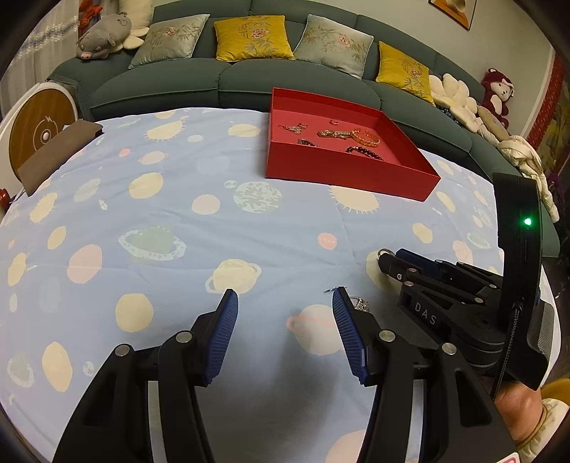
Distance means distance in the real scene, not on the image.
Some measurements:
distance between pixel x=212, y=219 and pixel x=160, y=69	1027 millimeters.
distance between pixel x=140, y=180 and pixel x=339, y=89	873 millimeters.
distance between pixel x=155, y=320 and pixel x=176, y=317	18 millimeters.
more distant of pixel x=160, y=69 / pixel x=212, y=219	Pixel x=160, y=69.
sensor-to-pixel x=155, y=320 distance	136 millimeters.
